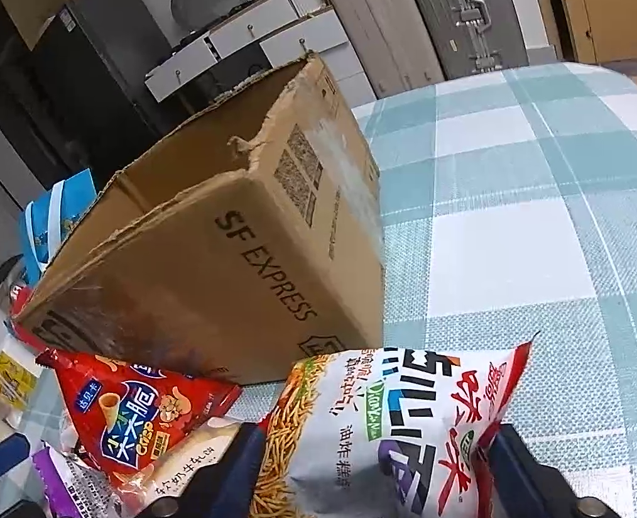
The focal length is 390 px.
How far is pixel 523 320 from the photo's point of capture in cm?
15.8

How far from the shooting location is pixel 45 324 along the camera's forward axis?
202 millimetres

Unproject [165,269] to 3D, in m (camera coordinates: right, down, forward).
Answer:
(-0.061, 0.002, 0.146)

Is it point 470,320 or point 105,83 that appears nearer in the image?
point 470,320

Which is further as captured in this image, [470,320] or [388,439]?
[470,320]

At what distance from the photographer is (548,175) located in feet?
0.741

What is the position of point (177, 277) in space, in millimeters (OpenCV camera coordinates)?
(-57, 6, 148)

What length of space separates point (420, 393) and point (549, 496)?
0.152 ft

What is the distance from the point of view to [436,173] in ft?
0.936

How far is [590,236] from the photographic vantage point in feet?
0.570

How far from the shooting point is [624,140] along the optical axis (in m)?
0.219

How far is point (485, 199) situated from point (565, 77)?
25.9cm

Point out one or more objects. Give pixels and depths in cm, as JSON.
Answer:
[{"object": "white noodle-snack bag", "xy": [377, 440], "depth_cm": 9.4}, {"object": "red cone-snack bag", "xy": [134, 415], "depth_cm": 16.5}, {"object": "checked tablecloth", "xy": [610, 251], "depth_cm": 16.0}]

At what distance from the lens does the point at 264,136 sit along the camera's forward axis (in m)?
0.137

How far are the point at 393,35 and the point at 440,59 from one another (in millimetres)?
239

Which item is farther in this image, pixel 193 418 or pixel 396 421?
pixel 193 418

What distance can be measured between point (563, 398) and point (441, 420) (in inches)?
2.81

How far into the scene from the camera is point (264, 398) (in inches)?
7.76
